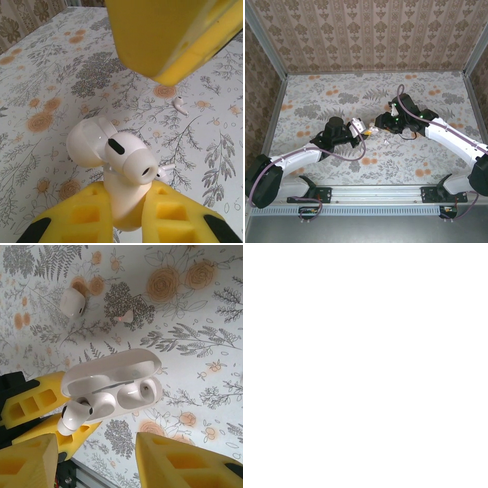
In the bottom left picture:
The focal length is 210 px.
lateral correction for the lid-up charging case located at (113, 377) - right: 10 mm
up/down move to align with the lid-up charging case located at (113, 377) (tool frame) - up: 15 mm
the lid-up charging case located at (113, 377) forward offset from the jaw tips along the gripper's pointing direction - 34 mm
